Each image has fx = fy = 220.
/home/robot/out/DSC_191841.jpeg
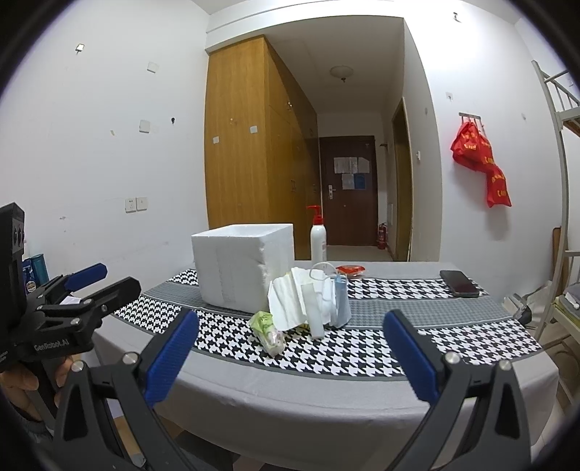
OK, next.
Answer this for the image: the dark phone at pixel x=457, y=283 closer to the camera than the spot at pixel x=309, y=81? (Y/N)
Y.
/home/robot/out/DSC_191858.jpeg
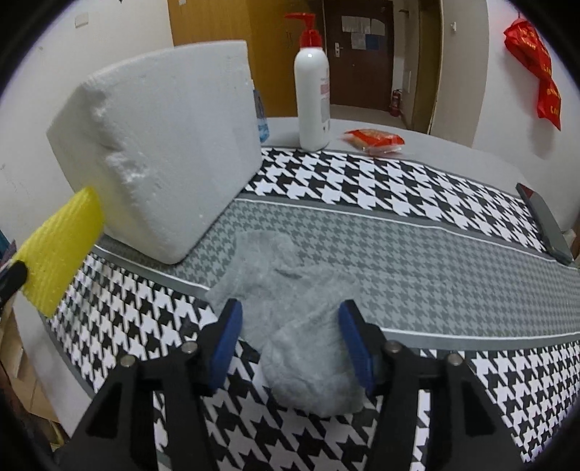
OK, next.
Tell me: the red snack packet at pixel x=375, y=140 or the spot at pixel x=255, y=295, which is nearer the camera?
The spot at pixel x=255, y=295.
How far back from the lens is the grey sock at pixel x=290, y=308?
Roughly 0.14 m.
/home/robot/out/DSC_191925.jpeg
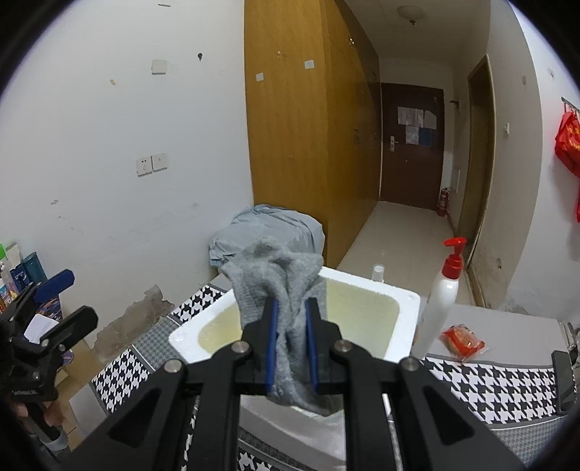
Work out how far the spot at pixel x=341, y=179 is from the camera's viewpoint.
Roughly 1.52 m.
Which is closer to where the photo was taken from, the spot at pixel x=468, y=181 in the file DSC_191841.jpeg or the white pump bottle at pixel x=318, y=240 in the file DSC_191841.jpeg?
The white pump bottle at pixel x=318, y=240 in the file DSC_191841.jpeg.
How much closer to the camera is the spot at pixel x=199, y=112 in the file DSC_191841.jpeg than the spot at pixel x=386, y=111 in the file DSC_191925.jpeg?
1.25 m.
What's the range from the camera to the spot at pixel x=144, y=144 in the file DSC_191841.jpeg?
Roughly 1.11 m.
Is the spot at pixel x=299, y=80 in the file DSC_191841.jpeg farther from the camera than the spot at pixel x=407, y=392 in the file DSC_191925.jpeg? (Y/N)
Y.
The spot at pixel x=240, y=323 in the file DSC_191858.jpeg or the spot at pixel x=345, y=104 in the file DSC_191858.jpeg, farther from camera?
The spot at pixel x=345, y=104 in the file DSC_191858.jpeg.
